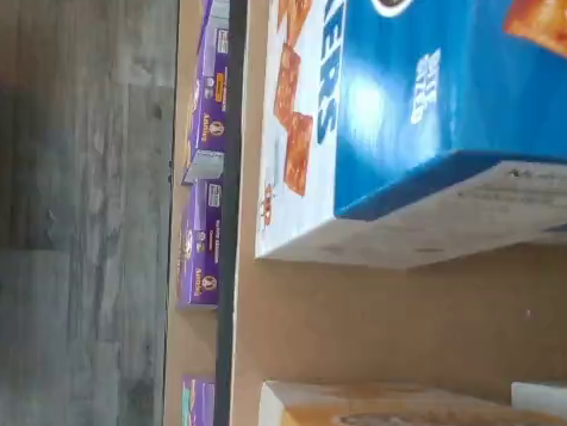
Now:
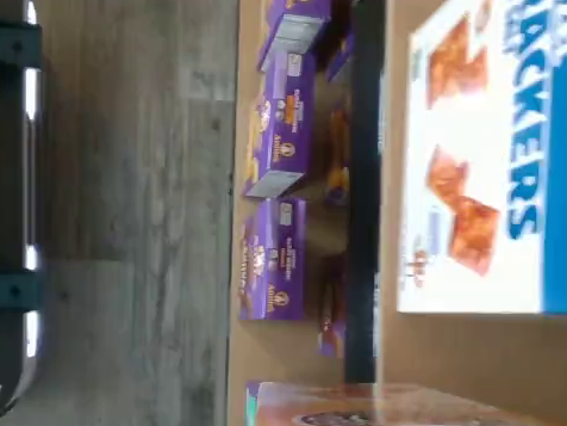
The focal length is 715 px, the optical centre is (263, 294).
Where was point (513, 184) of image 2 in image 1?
[322, 82]
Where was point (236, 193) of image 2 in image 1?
[175, 181]
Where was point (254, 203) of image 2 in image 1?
[188, 188]
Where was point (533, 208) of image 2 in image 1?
[332, 102]
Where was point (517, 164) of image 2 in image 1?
[325, 59]
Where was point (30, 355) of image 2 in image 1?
out of view
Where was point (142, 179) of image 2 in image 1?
[79, 166]
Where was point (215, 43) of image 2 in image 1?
[156, 28]
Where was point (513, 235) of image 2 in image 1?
[320, 139]
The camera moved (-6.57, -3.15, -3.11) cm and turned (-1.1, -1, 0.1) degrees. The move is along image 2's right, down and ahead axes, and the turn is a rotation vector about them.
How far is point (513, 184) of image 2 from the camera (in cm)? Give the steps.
In image 1: (322, 82)
Lens distortion: small
Without the rotation = (322, 82) rotated by (1.1, 1, -0.1) degrees = (335, 67)
Parallax in x = 335 - 513 = -178 px
Pixels from centre = 335 - 263 = 72 px
Depth = (focal length * move right - pixels from centre * move ahead) / parallax = (715 * (-6.57) - 72 * (-3.11)) / (-178) = (-4697.55 - (-223.92)) / (-178) = -4473.63 / (-178) = 25.1 cm
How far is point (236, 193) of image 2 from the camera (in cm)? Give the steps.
In image 1: (175, 181)
Lens distortion: small
Without the rotation = (175, 181) rotated by (1.1, 1, -0.1) degrees = (187, 167)
Parallax in x = 187 - 236 = -49 px
Pixels from centre = 187 - 263 = -76 px
Depth = (focal length * move right - pixels from centre * move ahead) / parallax = (715 * (-6.57) - (-76) * (-3.11)) / (-49) = (-4697.55 - 236.36) / (-49) = -4933.91 / (-49) = 100.7 cm
